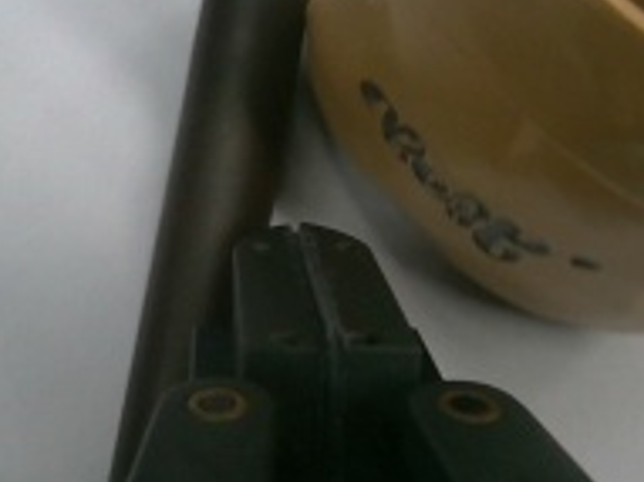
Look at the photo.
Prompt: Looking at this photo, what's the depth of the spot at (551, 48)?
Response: 6.8cm

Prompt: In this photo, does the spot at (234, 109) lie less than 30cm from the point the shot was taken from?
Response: yes

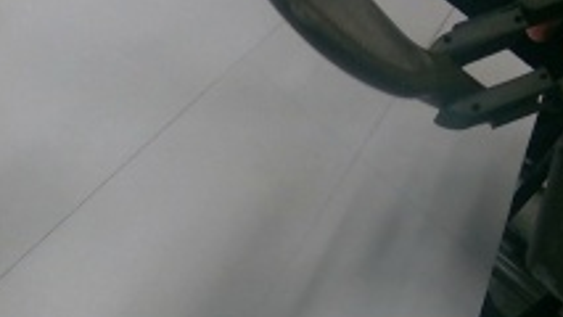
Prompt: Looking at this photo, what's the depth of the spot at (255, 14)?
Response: 39.0cm

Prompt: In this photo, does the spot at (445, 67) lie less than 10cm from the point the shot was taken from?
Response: no

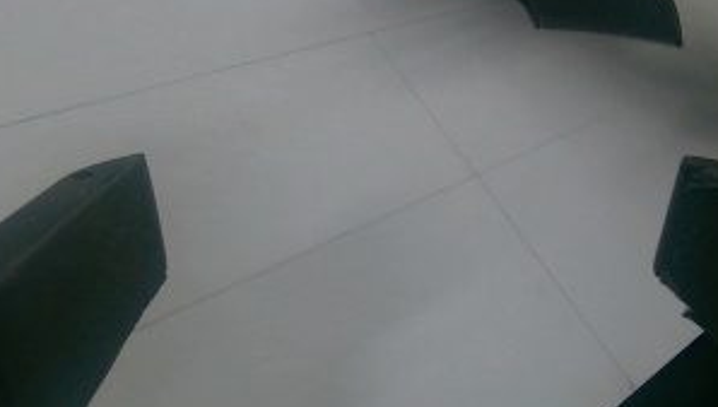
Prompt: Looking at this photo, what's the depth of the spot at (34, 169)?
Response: 18.9cm

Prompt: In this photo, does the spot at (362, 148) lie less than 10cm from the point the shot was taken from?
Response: no

